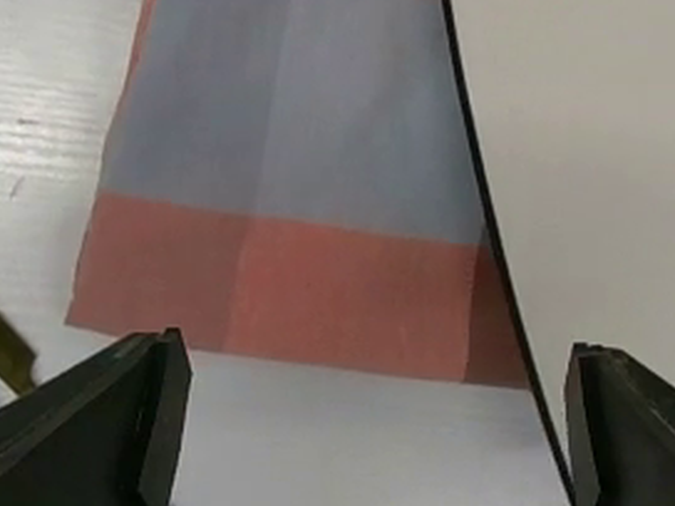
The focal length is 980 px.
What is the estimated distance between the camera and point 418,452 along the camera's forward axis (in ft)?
1.415

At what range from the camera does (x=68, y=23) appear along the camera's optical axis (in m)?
0.384

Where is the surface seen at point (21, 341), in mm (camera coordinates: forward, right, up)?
(392, -123, -35)

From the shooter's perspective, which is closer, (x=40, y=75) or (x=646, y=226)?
(x=646, y=226)

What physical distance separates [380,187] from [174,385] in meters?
0.256

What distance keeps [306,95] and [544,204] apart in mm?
106

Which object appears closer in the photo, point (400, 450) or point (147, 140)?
point (147, 140)

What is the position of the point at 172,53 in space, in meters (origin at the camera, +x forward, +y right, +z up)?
(0.373, -0.062, 0.075)

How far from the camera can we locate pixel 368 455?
0.427 metres

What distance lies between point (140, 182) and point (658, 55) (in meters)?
0.204

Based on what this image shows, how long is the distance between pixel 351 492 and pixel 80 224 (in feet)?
0.530

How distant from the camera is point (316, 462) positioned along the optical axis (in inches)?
16.65

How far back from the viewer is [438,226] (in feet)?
1.357

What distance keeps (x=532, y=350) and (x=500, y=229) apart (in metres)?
0.046

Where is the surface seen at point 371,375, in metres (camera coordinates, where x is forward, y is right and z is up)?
(0.423, 0.015, -0.053)

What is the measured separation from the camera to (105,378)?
0.417 feet

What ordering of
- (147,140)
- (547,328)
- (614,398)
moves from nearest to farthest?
(614,398), (547,328), (147,140)

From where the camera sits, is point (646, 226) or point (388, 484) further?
point (388, 484)

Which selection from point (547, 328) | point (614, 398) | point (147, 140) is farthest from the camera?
point (147, 140)

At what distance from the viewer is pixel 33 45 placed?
15.07 inches

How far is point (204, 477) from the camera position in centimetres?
41.4

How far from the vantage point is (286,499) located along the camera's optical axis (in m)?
0.422

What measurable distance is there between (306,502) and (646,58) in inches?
9.14
